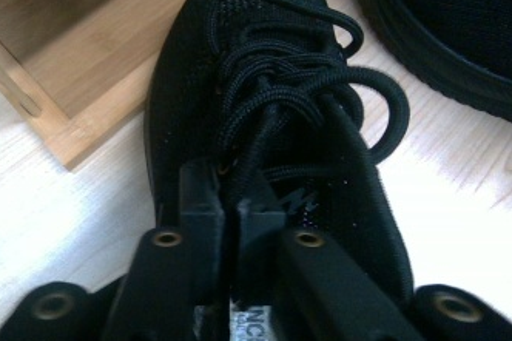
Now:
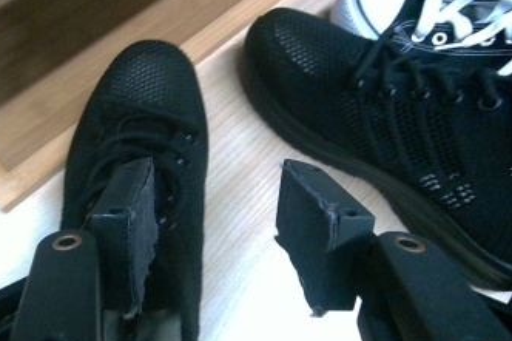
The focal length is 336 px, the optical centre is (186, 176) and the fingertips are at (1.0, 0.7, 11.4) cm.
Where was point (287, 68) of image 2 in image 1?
out of view
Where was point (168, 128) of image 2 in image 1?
[312, 42]
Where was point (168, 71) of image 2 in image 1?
out of view
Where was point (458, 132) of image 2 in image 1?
out of view
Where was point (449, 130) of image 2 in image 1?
out of view
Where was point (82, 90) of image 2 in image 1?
[156, 17]
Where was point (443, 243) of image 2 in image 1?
out of view
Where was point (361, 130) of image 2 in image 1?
out of view
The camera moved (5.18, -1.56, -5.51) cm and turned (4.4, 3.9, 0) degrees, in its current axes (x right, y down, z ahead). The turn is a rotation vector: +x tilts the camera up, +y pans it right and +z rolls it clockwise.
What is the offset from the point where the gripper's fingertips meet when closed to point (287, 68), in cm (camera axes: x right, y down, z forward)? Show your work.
In image 1: out of view, so can't triangulate
Depth ≈ 24.6 cm
Right of the camera = (x - centre x) × depth / focal length = (287 - 186) × 24.6 / 336 = 7.4 cm
Down from the camera = (y - centre y) × depth / focal length = (68 - 176) × 24.6 / 336 = -7.9 cm
Offset = (right, down, depth) - fingertips = (7.4, -7.9, 24.6) - (1.0, 0.7, 11.4) = (6.4, -8.6, 13.2) cm
Would closing now pinch that exact spot? no
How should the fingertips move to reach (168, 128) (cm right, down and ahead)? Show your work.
In image 1: (312, 42)
Lens distortion: small
Corrected for the turn = (312, 42) rotated by (-4.4, -3.9, 0) degrees = (284, 74)
Shift in x = 284 - 168 = 116 px
Pixels from centre = 284 - 186 = 98 px
Depth = (focal length × move right - pixels from centre × move ahead) / shift = (336 × 5.18 - 98 × (-5.51)) / 116 = (1740.48 - (-539.98)) / 116 = 2280.46 / 116 = 19.7 cm
Right of the camera = (x - centre x) × depth / focal length = (168 - 186) × 19.7 / 336 = -1.1 cm
Down from the camera = (y - centre y) × depth / focal length = (128 - 176) × 19.7 / 336 = -2.8 cm
Offset = (right, down, depth) - fingertips = (-1.1, -2.8, 19.7) - (1.0, 0.7, 11.4) = (-2.1, -3.5, 8.3) cm
Would closing now pinch that exact spot? no
